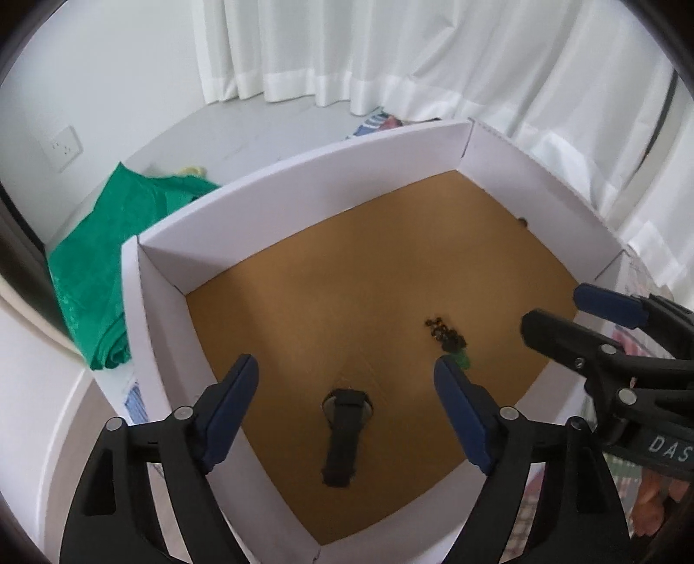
The white-walled box @ <304, 173> — depth? Give it in m. About 0.240 metres.
What's the depth to the green pendant @ <446, 336>? Give it in m. Estimated at 0.237 metres.
Please tell me the depth of the point at <211, 269> as seen from the camera. Give it in m. 0.259 metres.
How far is the point at <268, 142> from me, looking through this camera? Give it in m. About 0.448 metres.
Give me the range from the camera to the point at <491, 334>. Give it in m. Depth: 0.241 metres.
